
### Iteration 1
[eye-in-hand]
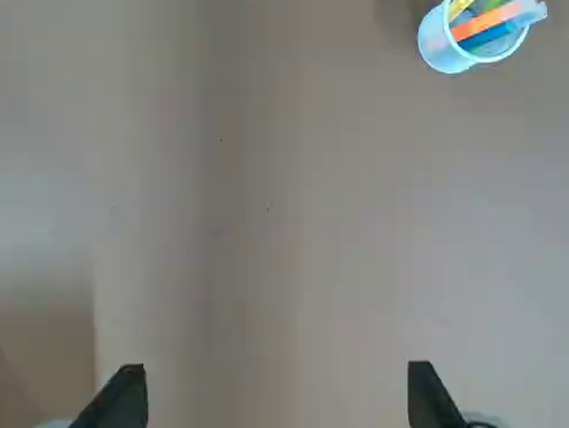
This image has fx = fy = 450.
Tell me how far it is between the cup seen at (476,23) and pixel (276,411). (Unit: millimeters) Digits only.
527

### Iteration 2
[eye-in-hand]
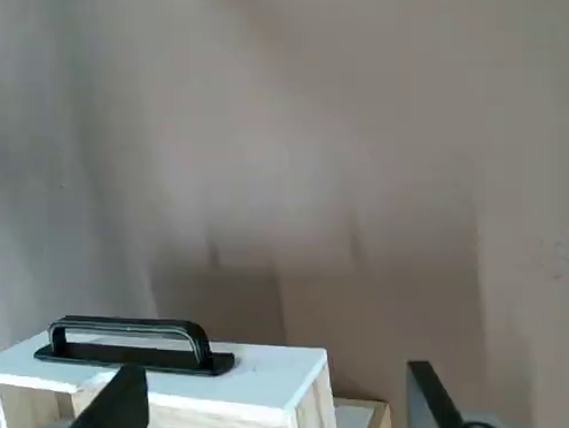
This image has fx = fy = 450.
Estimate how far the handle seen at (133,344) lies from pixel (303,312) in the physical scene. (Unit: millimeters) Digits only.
174
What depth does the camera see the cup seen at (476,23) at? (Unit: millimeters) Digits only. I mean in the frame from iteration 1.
450
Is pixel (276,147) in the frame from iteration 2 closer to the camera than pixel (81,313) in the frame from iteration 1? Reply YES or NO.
YES

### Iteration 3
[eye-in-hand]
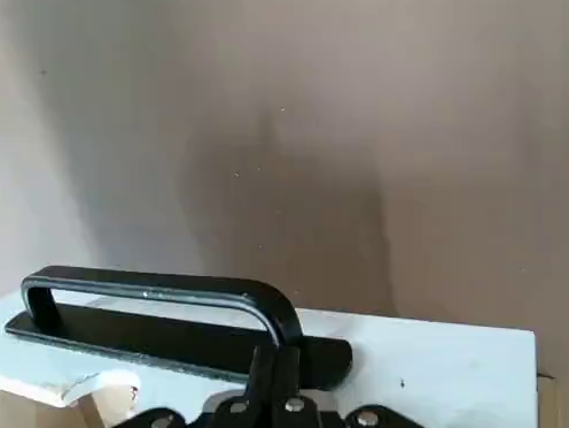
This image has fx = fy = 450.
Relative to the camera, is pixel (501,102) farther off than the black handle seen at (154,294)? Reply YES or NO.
YES
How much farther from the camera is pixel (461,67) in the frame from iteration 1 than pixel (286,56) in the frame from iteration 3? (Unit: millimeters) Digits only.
205
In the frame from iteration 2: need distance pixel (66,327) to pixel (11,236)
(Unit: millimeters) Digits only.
325
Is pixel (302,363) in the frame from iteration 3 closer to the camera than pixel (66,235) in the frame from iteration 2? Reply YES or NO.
YES
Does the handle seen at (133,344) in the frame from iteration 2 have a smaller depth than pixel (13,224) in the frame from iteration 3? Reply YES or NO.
YES
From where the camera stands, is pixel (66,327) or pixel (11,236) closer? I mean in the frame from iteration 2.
pixel (66,327)
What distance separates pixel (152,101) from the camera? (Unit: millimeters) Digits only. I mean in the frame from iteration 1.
535
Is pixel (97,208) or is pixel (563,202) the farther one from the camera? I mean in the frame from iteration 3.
pixel (97,208)
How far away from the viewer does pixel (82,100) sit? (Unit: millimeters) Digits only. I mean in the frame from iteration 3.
392
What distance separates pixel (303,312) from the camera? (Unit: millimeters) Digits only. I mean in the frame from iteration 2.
474
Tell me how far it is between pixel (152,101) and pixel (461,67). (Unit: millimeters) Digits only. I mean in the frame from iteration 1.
363
